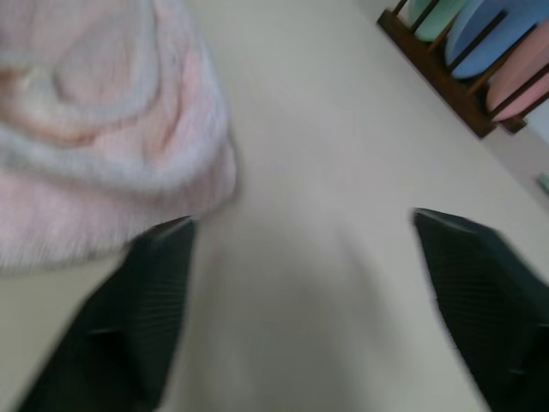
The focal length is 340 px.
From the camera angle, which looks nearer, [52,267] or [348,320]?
[52,267]

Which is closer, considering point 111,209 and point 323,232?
point 111,209

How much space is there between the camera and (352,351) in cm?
14.4

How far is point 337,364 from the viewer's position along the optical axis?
0.14 meters

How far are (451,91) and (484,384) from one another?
0.38 meters

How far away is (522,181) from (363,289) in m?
0.30

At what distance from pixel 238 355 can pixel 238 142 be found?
104mm

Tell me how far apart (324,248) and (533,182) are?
32.4 cm

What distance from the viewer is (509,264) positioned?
0.219 feet

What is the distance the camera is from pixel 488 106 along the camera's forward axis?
37.2 centimetres

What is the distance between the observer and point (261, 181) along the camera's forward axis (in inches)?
6.85

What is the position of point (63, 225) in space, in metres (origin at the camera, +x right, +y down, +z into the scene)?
(-0.072, 0.007, 0.116)

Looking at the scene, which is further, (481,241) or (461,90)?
(461,90)

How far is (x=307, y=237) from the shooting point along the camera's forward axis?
17.0 centimetres

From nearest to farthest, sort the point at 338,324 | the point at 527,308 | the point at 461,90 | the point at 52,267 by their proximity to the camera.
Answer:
the point at 527,308 → the point at 52,267 → the point at 338,324 → the point at 461,90

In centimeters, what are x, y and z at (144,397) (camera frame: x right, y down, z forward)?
(-2.5, 3.7, 6.5)

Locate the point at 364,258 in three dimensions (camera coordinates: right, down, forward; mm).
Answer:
(49, 27, 176)

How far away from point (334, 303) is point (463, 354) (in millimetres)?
79

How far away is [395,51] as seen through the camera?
0.41 m

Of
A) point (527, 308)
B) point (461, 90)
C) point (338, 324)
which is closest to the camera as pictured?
point (527, 308)

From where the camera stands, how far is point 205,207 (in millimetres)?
146

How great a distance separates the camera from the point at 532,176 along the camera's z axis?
37.1cm
